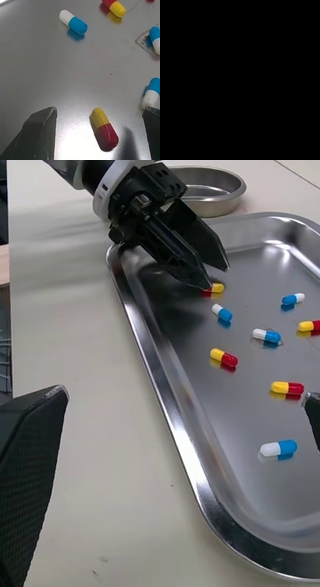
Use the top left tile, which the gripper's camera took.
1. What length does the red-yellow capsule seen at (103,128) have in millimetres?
21 mm
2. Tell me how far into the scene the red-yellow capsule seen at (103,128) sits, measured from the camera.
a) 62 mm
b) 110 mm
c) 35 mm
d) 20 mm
b) 110 mm
